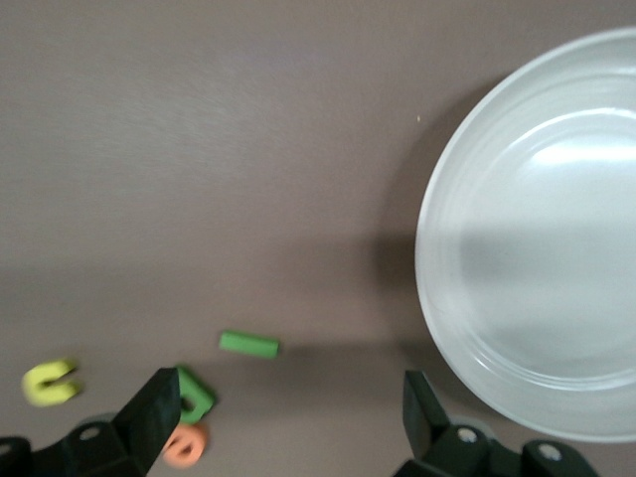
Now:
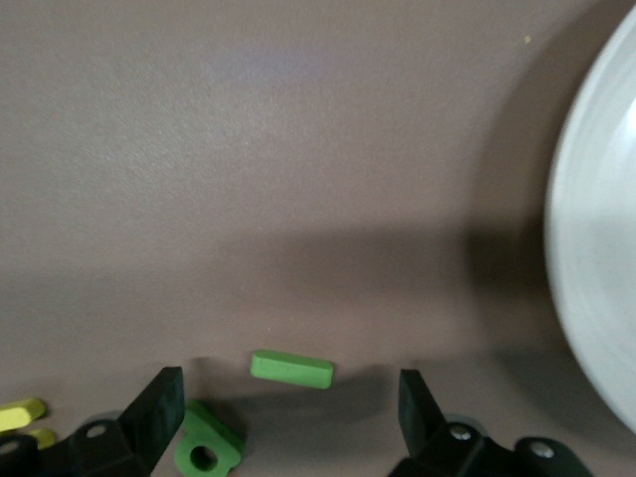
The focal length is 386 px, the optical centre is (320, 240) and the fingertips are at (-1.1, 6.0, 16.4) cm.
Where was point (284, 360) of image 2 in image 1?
[244, 338]
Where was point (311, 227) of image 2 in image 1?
[268, 240]
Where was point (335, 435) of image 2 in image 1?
[278, 392]
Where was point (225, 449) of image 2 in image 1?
[199, 400]
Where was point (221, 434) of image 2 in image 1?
[196, 389]
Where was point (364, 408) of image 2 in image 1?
[299, 374]
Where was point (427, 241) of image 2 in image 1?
[347, 255]
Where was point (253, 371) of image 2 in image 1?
[221, 345]
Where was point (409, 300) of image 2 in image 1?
[334, 297]
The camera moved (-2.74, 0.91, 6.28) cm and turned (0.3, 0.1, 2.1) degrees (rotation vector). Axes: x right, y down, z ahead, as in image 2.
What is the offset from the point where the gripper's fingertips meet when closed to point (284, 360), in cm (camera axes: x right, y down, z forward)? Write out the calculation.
Match in image 1: (244, 338)
Lens distortion: small
With the camera's turn undone = (244, 338) rotated by (-0.3, -0.1, -2.1) degrees = (247, 343)
Parallax in x = 247 - 284 = -37 px
Pixels from centre = 247 - 320 = -73 px
Depth = (focal length * move right - pixels from centre * move ahead) / parallax = (386 * (-2.74) - (-73) * 6.28) / (-37) = (-1057.64 - (-458.44)) / (-37) = -599.2 / (-37) = 16.2 cm
Right of the camera = (x - centre x) * depth / focal length = (284 - 320) * 16.2 / 386 = -1.5 cm
Down from the camera = (y - centre y) * depth / focal length = (360 - 240) * 16.2 / 386 = 5.0 cm
Offset = (right, down, depth) - fingertips = (-1.5, 5.0, 16.2) - (-1.1, 6.0, 16.4) = (-0.4, -1.0, -0.2) cm
Would the fingertips close on that exact spot? yes
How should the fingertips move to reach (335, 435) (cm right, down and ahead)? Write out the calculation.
Match in image 1: (278, 392)
Lens distortion: small
With the camera's turn undone = (278, 392) rotated by (-0.3, -0.1, -2.1) degrees = (283, 396)
Parallax in x = 283 - 335 = -52 px
Pixels from centre = 283 - 320 = -37 px
Depth = (focal length * move right - pixels from centre * move ahead) / parallax = (386 * (-2.74) - (-37) * 6.28) / (-52) = (-1057.64 - (-232.36)) / (-52) = -825.28 / (-52) = 15.9 cm
Right of the camera = (x - centre x) * depth / focal length = (335 - 320) * 15.9 / 386 = 0.6 cm
Down from the camera = (y - centre y) * depth / focal length = (435 - 240) * 15.9 / 386 = 8.0 cm
Offset = (right, down, depth) - fingertips = (0.6, 8.0, 15.9) - (-1.1, 6.0, 16.4) = (1.7, 2.0, -0.5) cm
Would the fingertips close on that exact spot? no
